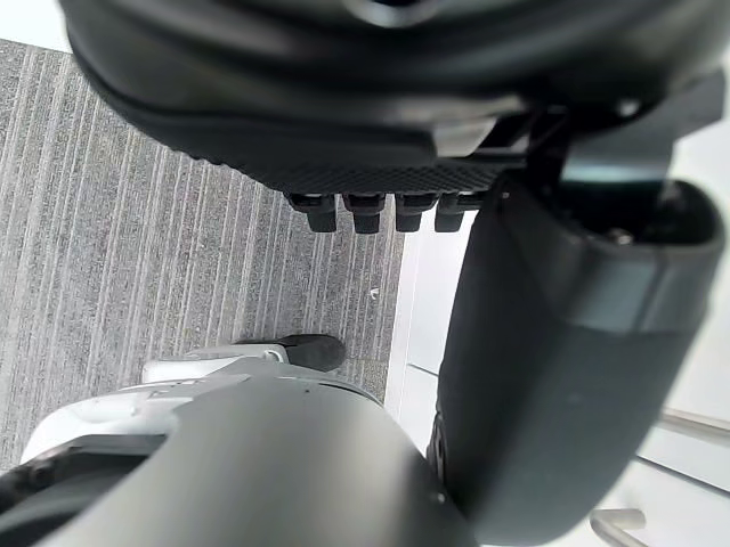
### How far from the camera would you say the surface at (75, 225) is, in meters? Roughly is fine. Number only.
0.55

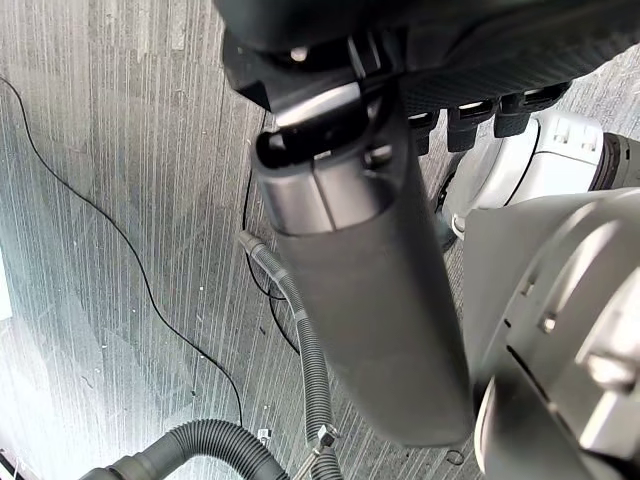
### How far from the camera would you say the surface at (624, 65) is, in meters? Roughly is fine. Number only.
0.50

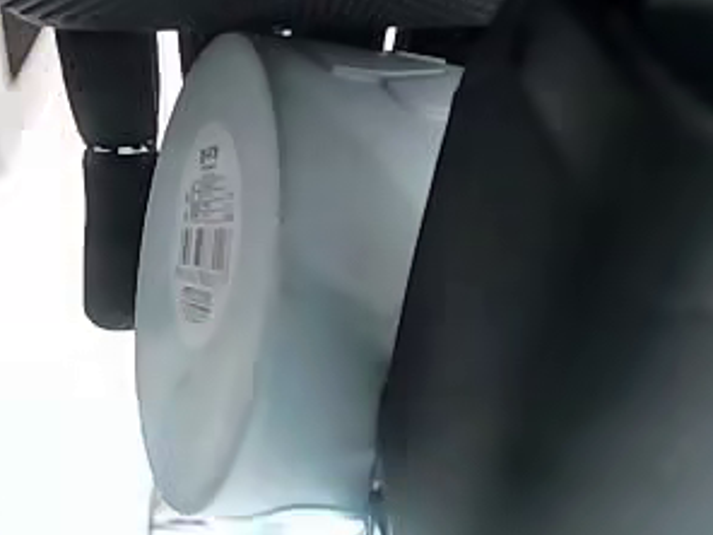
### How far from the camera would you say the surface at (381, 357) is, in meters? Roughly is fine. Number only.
0.07

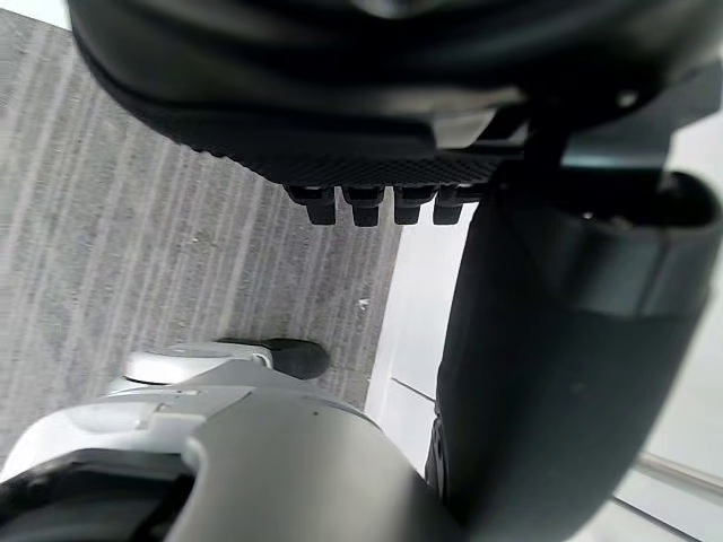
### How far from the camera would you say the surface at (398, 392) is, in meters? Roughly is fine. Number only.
0.53

